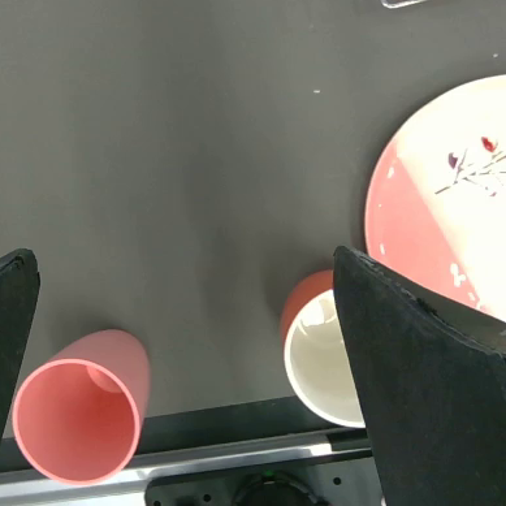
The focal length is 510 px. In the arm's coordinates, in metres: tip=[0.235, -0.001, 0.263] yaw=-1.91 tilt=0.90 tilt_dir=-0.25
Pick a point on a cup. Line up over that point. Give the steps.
Cup: pixel (79, 403)
Going straight down, the gripper lands at: (222, 227)
Error right in the image ≈ -0.102 m
Error up in the image ≈ -0.126 m
Image right, in the arm's axes = (cos(yaw), sin(yaw)) = (cos(-1.91), sin(-1.91)) = (-0.333, -0.943)
Image up, in the arm's axes = (-sin(yaw), cos(yaw)) = (0.943, -0.333)
Move = error right × image right + error up × image up = -0.102 × (-0.333, -0.943) + (-0.126) × (0.943, -0.333) = (-0.085, 0.138) m
New position = tip + move = (0.235, -0.001) + (-0.085, 0.138) = (0.150, 0.137) m
Distance to move = √((-0.085)² + 0.138²) = 0.162 m
Lined up before the move (within 0.02 m)? 0.162 ≥ 0.02, so no
